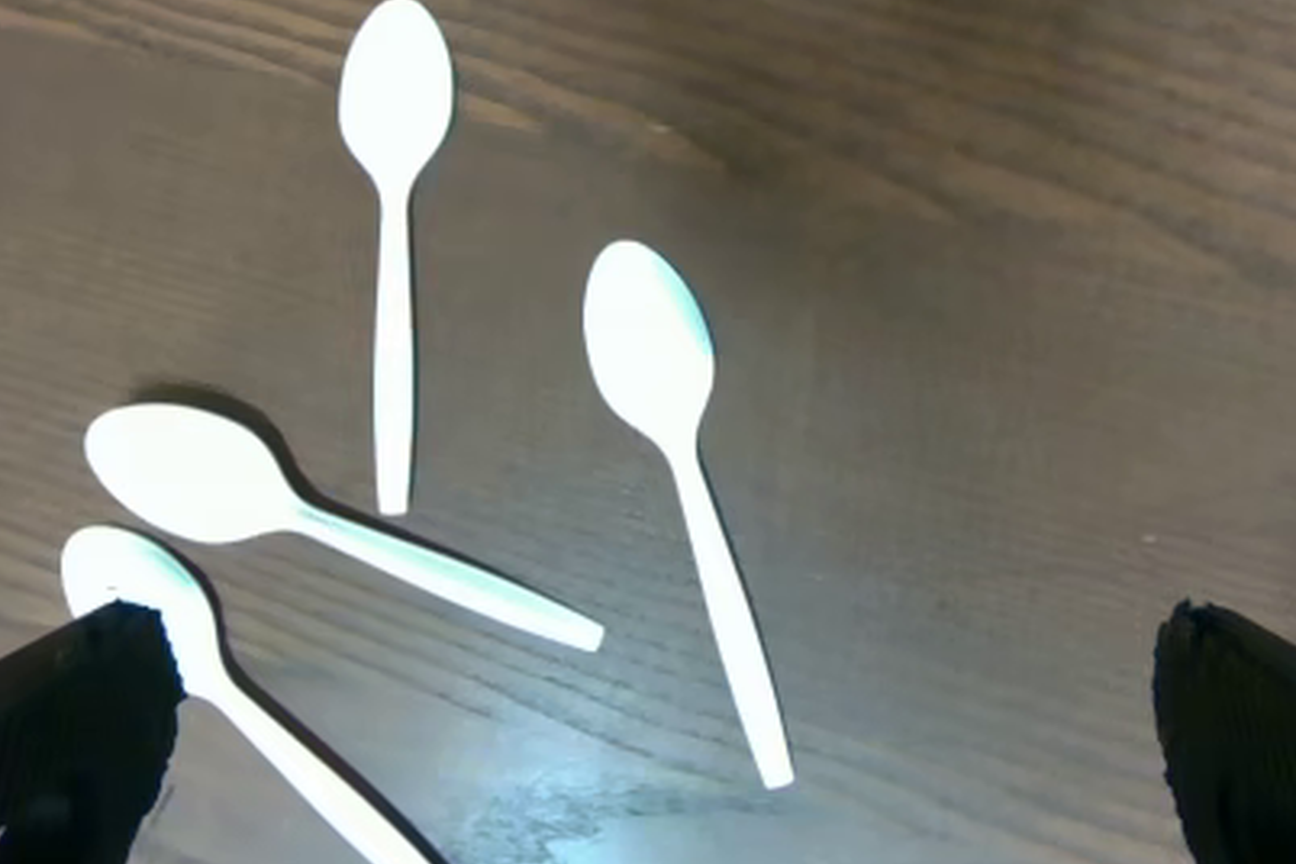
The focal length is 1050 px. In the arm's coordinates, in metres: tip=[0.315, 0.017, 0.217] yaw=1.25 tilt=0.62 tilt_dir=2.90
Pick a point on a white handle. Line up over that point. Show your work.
White handle: at (726, 601)
Going straight down, the gripper lands at: (688, 526)
Gap right in the image ≈ 0.012 m
Gap up in the image ≈ -0.022 m
Image right, in the arm's axes = (cos(yaw), sin(yaw)) = (cos(1.25), sin(1.25)) = (0.315, 0.949)
Image up, in the arm's axes = (-sin(yaw), cos(yaw)) = (-0.949, 0.315)
Move = gap right · image right + gap up · image up = 0.012 · (0.315, 0.949) + (-0.022) · (-0.949, 0.315) = (0.025, 0.004) m
Target = tip + move = (0.315, 0.017) + (0.025, 0.004) = (0.340, 0.021) m
Length of the move = √(0.025² + 0.004²) = 0.025 m
Lined up already (within 0.02 m)? 0.025 ≥ 0.02, so no
